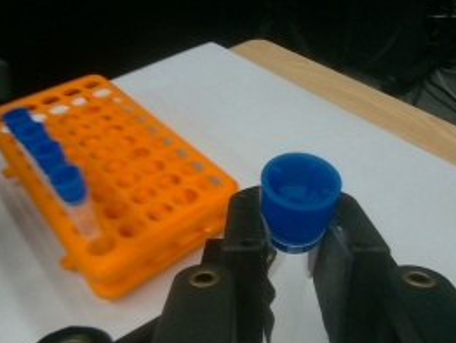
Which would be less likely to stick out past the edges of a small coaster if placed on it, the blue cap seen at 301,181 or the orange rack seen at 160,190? the blue cap
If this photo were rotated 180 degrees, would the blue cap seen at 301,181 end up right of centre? no
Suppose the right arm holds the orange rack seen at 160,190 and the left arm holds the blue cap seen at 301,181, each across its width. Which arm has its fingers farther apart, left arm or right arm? right arm
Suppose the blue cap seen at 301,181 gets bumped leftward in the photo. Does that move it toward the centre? yes
